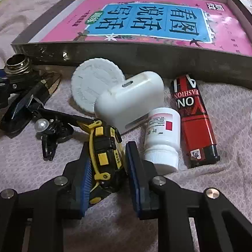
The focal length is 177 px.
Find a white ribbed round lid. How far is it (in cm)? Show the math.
Pixel: (97, 85)
Endpoints: (75, 102), (112, 62)
Span in the image = sqrt((112 - 75)**2 + (102 - 62)**2) = 54 px
Actual span ~ 4.8 cm
Depth = focal length * actual span / span in the image = 177 * 4.8 / 54 = 15.7 cm
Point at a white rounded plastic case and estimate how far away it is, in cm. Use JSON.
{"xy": [129, 101], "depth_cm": 12.4}
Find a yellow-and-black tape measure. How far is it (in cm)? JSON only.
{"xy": [105, 153], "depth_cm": 9.4}
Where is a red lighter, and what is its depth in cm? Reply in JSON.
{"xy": [194, 122], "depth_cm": 12.5}
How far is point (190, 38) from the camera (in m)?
0.184
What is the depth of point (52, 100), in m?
0.176
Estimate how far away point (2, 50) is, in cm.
22.9
